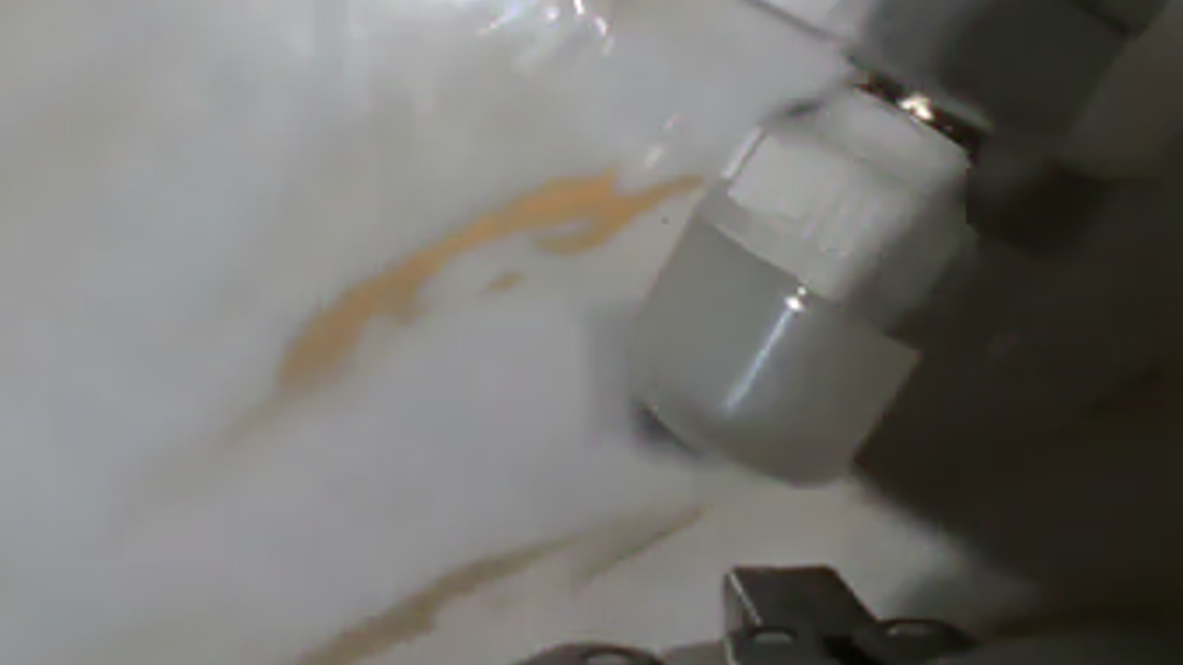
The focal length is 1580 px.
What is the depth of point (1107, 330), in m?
0.363
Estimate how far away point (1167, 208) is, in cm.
35.7
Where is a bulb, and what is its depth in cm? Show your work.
Position in the image: (827, 236)
Opposite edges: (711, 454), (907, 110)
Size in pixels = sqrt((907 - 711)^2 + (454 - 110)^2) = 396 px
True size ≈ 6.9 cm
Distance from the camera = focal length * true size / size in pixels = 1580 * 6.9 / 396 = 27.5 cm
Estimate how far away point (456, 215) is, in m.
0.367
